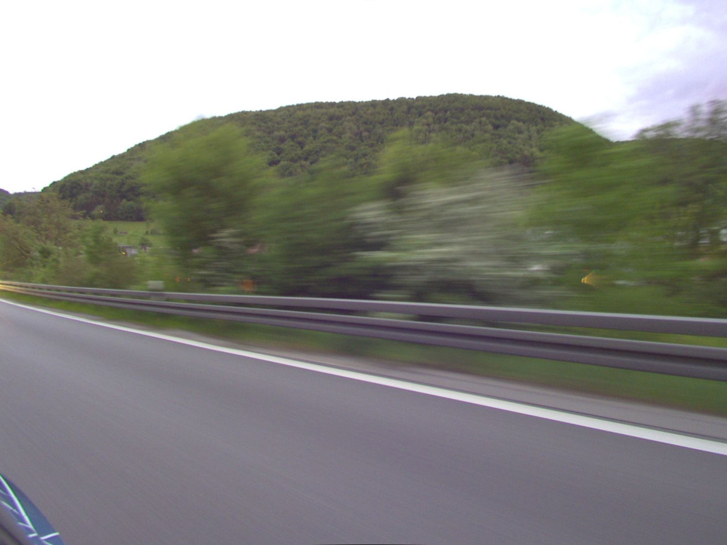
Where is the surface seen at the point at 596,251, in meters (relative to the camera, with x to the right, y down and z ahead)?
(6.79, -0.60, 13.07)

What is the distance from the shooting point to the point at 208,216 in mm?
17414

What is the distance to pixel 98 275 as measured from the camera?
25854 millimetres

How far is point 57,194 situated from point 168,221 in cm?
6313

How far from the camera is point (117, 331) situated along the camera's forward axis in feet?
44.5

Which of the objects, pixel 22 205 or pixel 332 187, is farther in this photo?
pixel 22 205

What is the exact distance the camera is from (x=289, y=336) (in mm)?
9376

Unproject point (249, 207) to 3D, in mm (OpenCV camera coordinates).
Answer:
(-4181, -2318, 16656)

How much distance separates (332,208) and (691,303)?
9.13 m

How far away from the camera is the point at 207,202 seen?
16083 mm

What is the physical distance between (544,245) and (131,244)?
40.0 meters

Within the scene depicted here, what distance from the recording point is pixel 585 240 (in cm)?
1483

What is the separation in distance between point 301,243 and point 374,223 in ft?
8.39

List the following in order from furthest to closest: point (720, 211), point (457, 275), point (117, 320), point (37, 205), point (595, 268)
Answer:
point (37, 205), point (720, 211), point (117, 320), point (595, 268), point (457, 275)

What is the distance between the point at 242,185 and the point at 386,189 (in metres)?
5.80

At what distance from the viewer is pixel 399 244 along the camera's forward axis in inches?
462

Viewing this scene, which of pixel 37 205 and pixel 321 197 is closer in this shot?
pixel 321 197

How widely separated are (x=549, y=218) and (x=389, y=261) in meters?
5.66

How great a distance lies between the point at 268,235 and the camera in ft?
50.2

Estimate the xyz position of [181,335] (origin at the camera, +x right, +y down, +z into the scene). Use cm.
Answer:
(-480, 163, 1204)

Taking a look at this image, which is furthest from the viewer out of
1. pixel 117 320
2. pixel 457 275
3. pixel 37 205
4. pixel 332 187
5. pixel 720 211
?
pixel 37 205

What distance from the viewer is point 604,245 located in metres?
13.1

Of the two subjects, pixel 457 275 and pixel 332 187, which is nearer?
pixel 457 275
